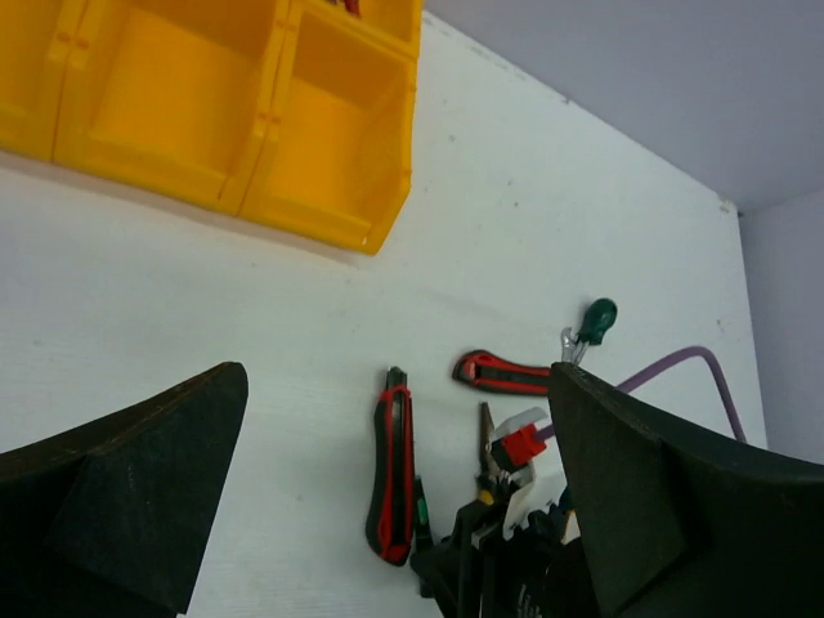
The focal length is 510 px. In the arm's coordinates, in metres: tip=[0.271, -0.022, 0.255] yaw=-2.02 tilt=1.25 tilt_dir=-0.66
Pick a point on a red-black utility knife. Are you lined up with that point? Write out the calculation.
Red-black utility knife: pixel (479, 370)
Spot straight below the gripper: (218, 431)
Offset right in the picture ~ 0.226 m
Offset up in the picture ~ 0.063 m
Picture right, in the arm's axes = (cos(yaw), sin(yaw)) = (cos(-2.02), sin(-2.02)) = (-0.434, -0.901)
Picture up, in the arm's axes = (-sin(yaw), cos(yaw)) = (0.901, -0.434)
Move = offset right * picture right + offset up * picture up = 0.226 * (-0.434, -0.901) + 0.063 * (0.901, -0.434) = (-0.041, -0.231) m
New position = tip + move = (0.271, -0.022) + (-0.041, -0.231) = (0.230, -0.253) m
Distance to move = sqrt((-0.041)**2 + (-0.231)**2) = 0.235 m
Lined up (within 0.02 m)? 0.235 >= 0.02, so no
